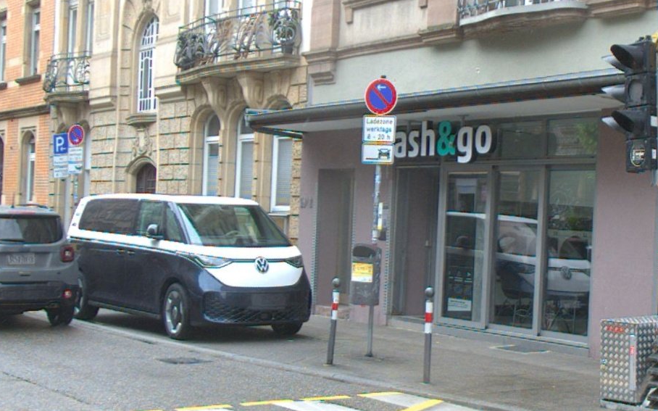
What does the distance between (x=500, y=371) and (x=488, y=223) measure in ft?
11.2

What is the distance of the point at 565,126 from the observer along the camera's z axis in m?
16.5

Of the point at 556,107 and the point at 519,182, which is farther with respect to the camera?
the point at 519,182

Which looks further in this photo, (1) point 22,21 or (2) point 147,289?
(1) point 22,21

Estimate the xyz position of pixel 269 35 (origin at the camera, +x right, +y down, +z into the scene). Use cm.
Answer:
(-110, -302, 2198)

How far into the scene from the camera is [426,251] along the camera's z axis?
18430 mm

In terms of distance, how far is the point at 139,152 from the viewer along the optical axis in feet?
88.2

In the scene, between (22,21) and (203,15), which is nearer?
(203,15)

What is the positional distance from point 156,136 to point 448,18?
35.2ft

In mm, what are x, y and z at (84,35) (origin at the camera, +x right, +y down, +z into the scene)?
(-6115, -4038, 29998)

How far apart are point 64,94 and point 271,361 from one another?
17.1 meters

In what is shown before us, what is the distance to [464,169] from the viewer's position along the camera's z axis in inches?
651

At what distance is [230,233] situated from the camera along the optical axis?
17770 millimetres

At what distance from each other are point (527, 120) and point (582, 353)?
3.14 metres

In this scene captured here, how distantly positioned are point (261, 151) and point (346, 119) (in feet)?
16.0

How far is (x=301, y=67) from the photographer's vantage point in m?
20.9

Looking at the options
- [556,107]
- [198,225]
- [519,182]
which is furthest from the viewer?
[519,182]

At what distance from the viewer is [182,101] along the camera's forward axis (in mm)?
24760

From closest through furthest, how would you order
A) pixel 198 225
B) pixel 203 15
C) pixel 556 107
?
pixel 556 107, pixel 198 225, pixel 203 15

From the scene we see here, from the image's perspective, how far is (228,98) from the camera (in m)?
23.1

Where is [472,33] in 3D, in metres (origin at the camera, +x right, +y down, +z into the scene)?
(2.02, -2.30, 16.38)

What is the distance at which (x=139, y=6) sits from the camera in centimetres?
2724

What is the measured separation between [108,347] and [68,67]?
57.0ft
